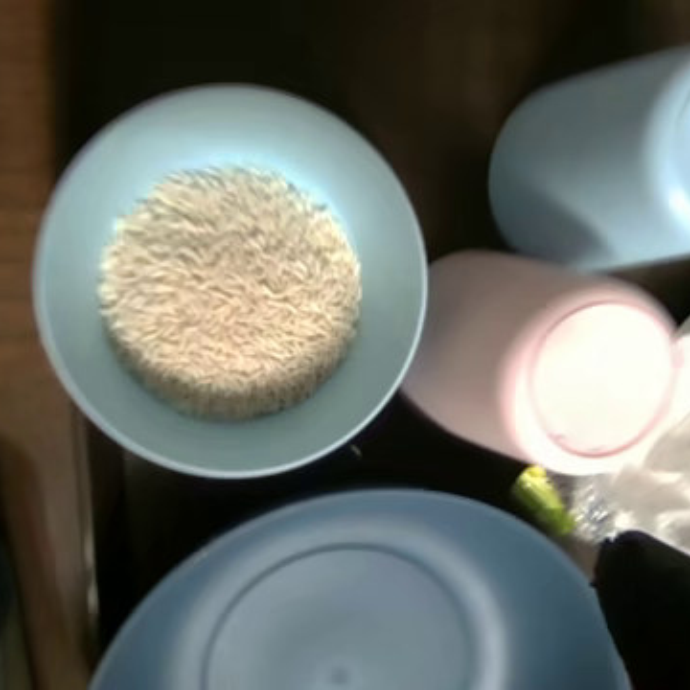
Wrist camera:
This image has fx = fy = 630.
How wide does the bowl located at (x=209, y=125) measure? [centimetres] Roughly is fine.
The span of the bowl located at (x=209, y=125) from edge to edge is 12cm.
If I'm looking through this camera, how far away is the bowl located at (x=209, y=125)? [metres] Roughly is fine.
From where the picture was taken, the bowl located at (x=209, y=125) is about 0.20m away.
